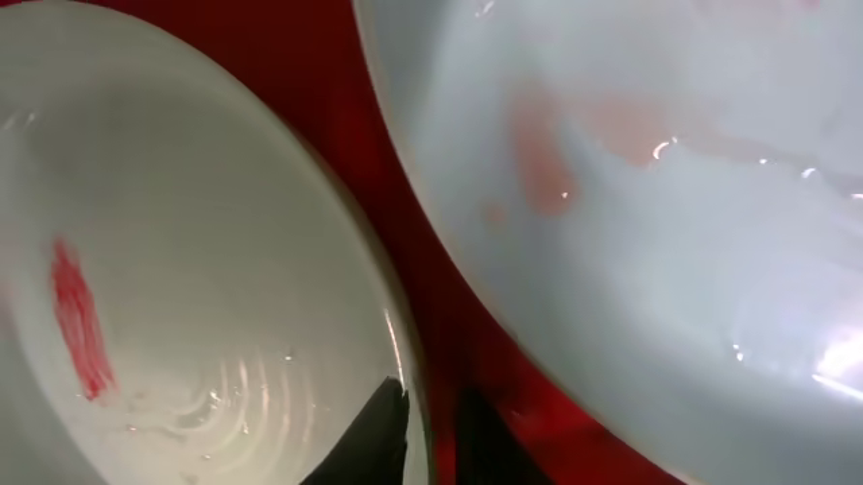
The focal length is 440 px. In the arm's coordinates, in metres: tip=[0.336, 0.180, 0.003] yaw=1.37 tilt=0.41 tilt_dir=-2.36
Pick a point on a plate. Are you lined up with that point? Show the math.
Plate: pixel (205, 345)
Spot straight below the gripper: (440, 380)
Gap right in the picture ≈ -0.082 m
Gap up in the picture ≈ -0.009 m (as if seen from straight overhead; perspective puts the point's pixel above the landing spot)
Picture right, in the arm's axes = (cos(yaw), sin(yaw)) = (cos(1.37), sin(1.37)) = (0.199, 0.980)
Picture up, in the arm's axes = (-sin(yaw), cos(yaw)) = (-0.980, 0.199)
Move = gap right × picture right + gap up × picture up = -0.082 × (0.199, 0.980) + (-0.009) × (-0.980, 0.199) = (-0.007, -0.082) m
New position = tip + move = (0.336, 0.180) + (-0.007, -0.082) = (0.329, 0.098) m
Distance to move = √((-0.007)² + (-0.082)²) = 0.082 m
Lined up (within 0.02 m)? 0.082 ≥ 0.02, so no
